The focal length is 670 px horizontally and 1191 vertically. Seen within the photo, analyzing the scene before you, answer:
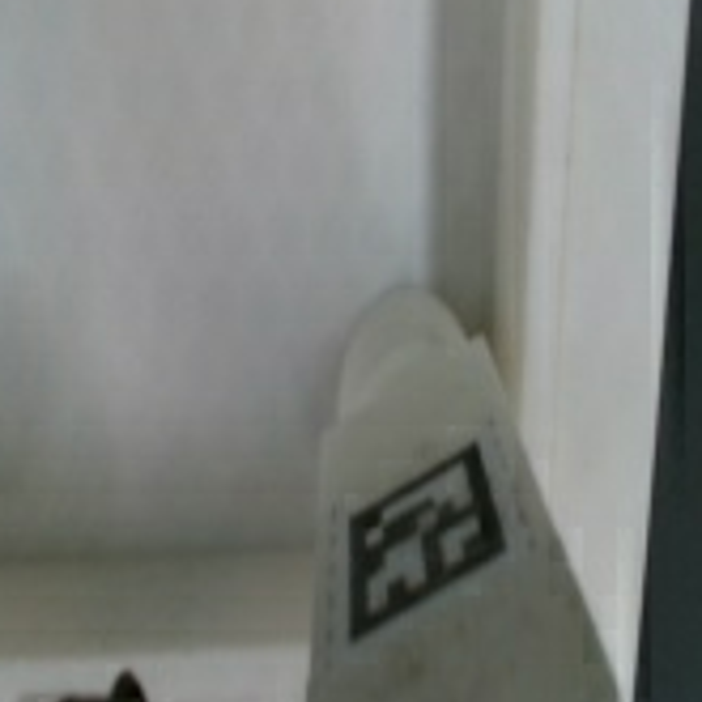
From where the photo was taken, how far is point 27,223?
0.483ft

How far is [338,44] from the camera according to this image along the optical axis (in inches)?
5.66

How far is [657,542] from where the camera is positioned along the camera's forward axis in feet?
0.546

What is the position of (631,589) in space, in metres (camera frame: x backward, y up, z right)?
(-0.137, -0.028, 0.058)

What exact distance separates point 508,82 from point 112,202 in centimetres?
8.6

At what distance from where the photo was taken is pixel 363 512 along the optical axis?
9.9cm

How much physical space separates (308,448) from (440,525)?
7.1 cm

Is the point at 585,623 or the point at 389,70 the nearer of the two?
the point at 585,623

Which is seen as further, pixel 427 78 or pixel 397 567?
pixel 427 78

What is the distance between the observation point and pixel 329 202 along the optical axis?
149 millimetres

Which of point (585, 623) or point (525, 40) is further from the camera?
point (525, 40)

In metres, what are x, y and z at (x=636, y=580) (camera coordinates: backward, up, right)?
(-0.136, -0.027, 0.059)

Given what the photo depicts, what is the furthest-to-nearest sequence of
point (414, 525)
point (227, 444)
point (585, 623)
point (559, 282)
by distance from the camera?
point (227, 444), point (559, 282), point (414, 525), point (585, 623)

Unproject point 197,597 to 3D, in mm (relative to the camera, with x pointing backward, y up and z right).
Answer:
(-150, -31, -34)

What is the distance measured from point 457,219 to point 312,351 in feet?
0.121

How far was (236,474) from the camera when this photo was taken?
15.7 centimetres

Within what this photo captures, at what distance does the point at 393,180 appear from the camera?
5.85 inches

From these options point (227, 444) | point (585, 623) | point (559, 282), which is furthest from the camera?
point (227, 444)

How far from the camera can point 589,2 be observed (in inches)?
4.66

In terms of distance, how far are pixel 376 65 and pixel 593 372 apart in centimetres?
5.8

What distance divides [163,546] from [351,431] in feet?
0.208

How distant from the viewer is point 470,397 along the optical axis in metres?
0.110

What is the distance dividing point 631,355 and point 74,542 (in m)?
0.124
